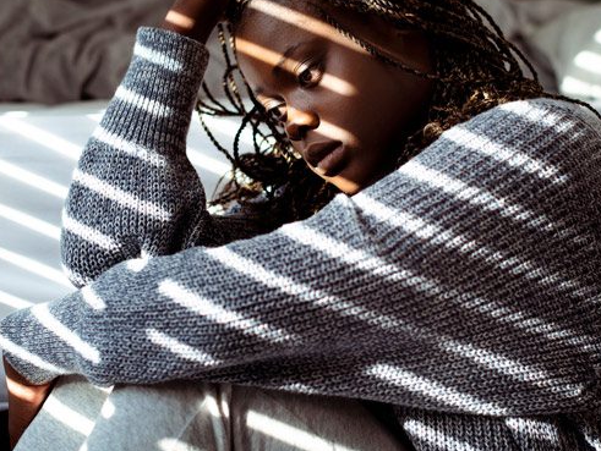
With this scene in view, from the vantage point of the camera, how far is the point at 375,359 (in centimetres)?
78

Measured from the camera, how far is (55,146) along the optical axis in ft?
3.67

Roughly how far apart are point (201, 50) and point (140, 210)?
0.17 meters

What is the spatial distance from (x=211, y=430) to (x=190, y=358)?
65 mm

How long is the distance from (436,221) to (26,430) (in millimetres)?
410

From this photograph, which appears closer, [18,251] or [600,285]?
[600,285]

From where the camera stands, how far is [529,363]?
2.54 ft

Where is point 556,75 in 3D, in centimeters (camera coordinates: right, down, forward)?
(41, -24, 155)

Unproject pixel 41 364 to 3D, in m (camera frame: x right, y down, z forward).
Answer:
(-0.22, 0.12, 0.86)

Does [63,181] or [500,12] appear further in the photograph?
[500,12]

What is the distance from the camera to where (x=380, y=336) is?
2.48ft

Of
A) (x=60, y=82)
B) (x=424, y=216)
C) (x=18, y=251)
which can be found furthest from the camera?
(x=60, y=82)

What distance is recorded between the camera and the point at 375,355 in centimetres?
78

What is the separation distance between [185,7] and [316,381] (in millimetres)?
395

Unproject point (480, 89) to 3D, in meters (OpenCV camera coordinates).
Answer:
(0.17, -0.13, 0.91)

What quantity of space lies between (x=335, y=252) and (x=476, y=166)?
13cm

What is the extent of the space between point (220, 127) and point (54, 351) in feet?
1.39

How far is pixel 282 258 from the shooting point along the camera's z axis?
743 millimetres

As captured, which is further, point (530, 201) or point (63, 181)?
point (63, 181)

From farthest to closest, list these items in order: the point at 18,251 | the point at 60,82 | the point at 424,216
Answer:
the point at 60,82 > the point at 18,251 > the point at 424,216

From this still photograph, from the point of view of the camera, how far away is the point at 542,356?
77cm

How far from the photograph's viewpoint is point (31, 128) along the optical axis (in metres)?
1.13

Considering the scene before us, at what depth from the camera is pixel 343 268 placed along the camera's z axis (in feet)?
2.40
